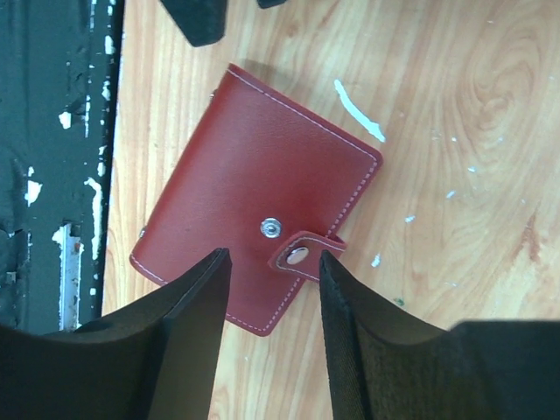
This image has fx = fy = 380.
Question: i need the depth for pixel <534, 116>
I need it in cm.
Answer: The camera is 15.6 cm from pixel <534, 116>.

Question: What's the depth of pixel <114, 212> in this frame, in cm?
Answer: Estimated at 19.3 cm.

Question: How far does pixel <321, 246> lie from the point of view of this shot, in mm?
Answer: 156 mm or so.

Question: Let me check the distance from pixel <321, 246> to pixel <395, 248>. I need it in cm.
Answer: Around 4.6 cm.

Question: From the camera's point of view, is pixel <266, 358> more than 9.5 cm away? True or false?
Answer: true

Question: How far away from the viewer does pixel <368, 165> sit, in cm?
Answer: Its depth is about 15.2 cm.

